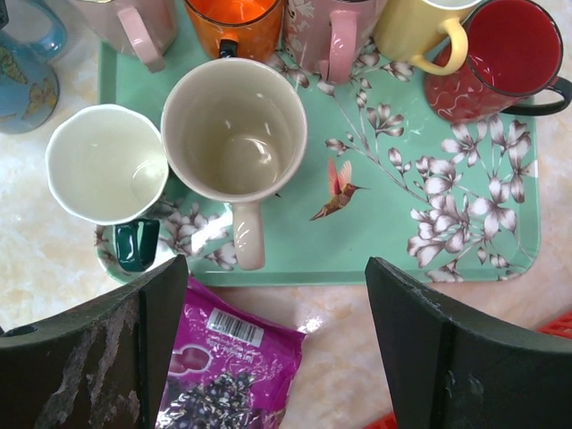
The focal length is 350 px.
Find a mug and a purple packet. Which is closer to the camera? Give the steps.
Mug: pixel (235, 140), depth ≈ 34.1 cm
Purple packet: pixel (235, 361), depth ≈ 28.3 cm
Depths: 28.3 < 34.1
Closer to the camera: purple packet
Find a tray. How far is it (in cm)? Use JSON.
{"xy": [448, 209], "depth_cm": 36.9}
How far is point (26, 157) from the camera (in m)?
0.347
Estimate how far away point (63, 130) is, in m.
0.237
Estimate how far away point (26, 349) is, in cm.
5.6
